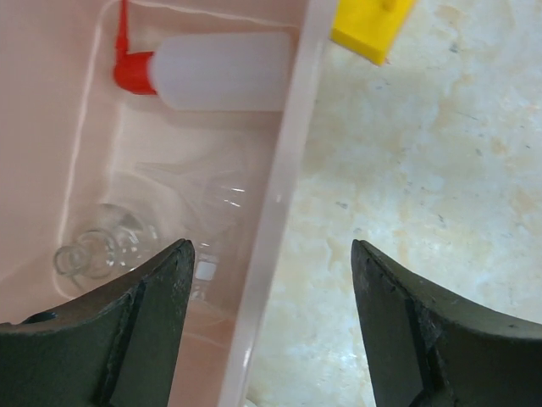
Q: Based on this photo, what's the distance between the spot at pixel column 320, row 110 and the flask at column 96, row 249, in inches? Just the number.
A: 9.6
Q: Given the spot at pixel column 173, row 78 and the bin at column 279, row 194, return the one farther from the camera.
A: spot at pixel column 173, row 78
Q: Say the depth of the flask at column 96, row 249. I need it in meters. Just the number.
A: 0.345
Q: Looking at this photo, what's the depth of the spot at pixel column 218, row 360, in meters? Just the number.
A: 0.306
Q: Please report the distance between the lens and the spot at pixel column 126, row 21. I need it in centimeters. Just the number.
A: 30.1
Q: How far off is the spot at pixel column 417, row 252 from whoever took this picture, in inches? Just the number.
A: 12.0
